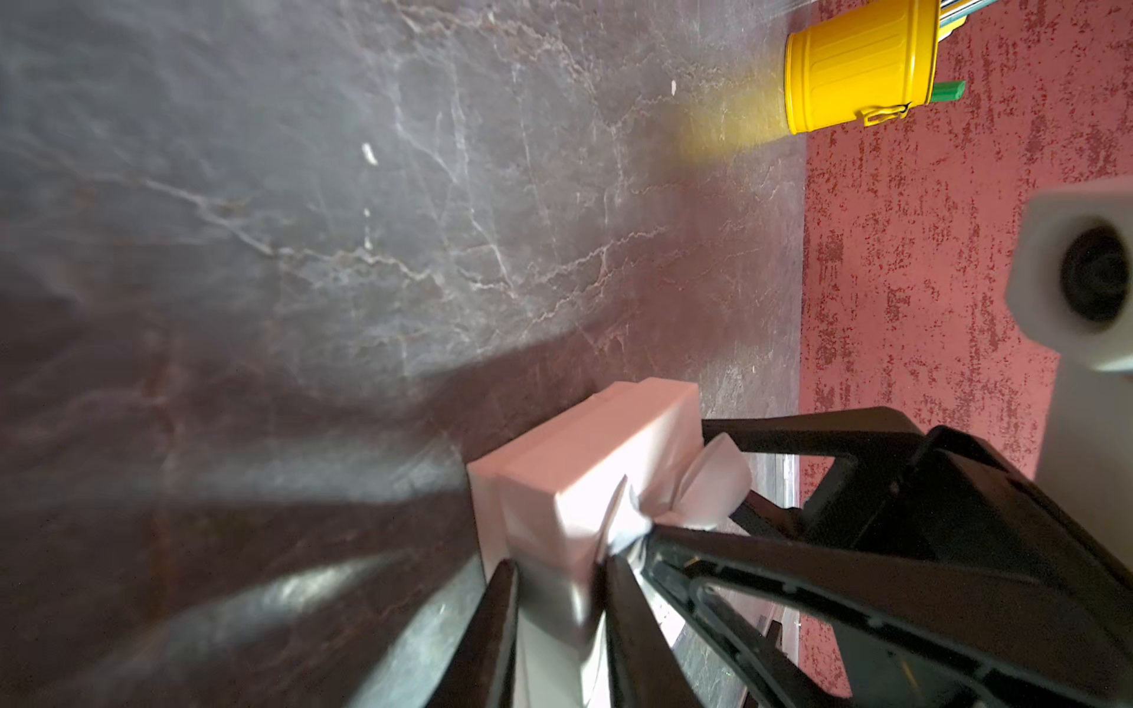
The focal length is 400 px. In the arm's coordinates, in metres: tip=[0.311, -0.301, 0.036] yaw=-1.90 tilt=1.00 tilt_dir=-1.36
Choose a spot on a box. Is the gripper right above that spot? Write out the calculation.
Box: at (589, 452)
Where the gripper would land: (562, 576)
Error right in the image ≈ 0.005 m
Error up in the image ≈ 0.027 m
Image right, in the arm's axes = (cos(yaw), sin(yaw)) = (cos(-1.90), sin(-1.90)) = (-0.323, -0.946)
Image up, in the arm's axes = (-sin(yaw), cos(yaw)) = (0.946, -0.323)
Move = error right × image right + error up × image up = 0.005 × (-0.323, -0.946) + 0.027 × (0.946, -0.323) = (0.024, -0.013) m
Goal = tip + move = (0.311, -0.301) + (0.024, -0.013) = (0.335, -0.314) m
Length of the move = √(0.024² + (-0.013)²) = 0.027 m
Lined up (within 0.02 m)? 0.027 ≥ 0.02, so no
